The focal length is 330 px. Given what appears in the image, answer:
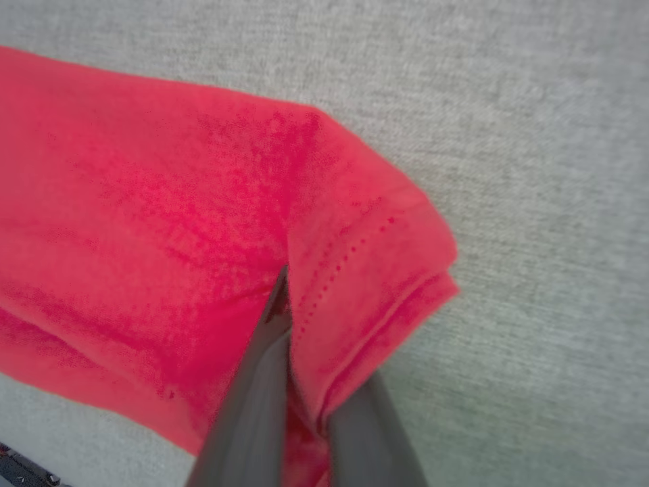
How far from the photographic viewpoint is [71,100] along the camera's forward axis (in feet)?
0.342

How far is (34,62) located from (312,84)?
10.2 centimetres

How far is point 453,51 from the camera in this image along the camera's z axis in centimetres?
8.8

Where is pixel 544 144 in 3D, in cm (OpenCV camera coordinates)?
(5.5, -2.5, 8.7)

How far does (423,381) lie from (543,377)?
3.1cm

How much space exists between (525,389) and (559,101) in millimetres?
75

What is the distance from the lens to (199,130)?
9.5cm

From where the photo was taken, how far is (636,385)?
90 mm

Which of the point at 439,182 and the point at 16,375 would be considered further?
the point at 16,375

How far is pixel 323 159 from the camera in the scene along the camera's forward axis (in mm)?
87

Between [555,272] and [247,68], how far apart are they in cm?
10.1

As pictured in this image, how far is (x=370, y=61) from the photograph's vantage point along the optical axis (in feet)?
0.299

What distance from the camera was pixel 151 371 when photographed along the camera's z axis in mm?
110

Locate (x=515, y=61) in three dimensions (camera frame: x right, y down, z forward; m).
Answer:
(0.048, -0.046, 0.087)

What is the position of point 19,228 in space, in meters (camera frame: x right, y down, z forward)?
(-0.119, -0.006, 0.116)

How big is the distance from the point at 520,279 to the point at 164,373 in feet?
0.372

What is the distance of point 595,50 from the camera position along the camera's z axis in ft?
0.276

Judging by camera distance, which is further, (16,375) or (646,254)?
(16,375)

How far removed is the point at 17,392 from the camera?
0.133 meters

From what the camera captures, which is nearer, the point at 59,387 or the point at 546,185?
the point at 546,185

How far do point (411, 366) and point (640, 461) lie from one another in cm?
6.5
